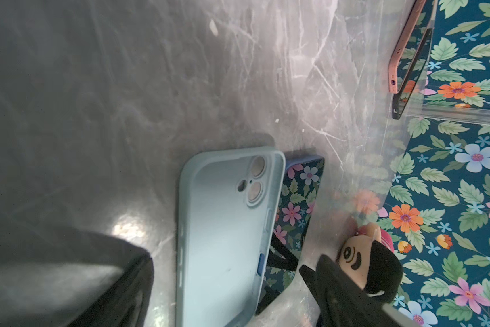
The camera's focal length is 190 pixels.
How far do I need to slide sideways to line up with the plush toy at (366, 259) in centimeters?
Right by 23.3 cm
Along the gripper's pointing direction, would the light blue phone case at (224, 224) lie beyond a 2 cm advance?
Yes
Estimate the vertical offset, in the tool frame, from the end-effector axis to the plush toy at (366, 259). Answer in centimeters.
Down by 21.5 cm
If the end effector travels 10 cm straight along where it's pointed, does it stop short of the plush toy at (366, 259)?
Yes
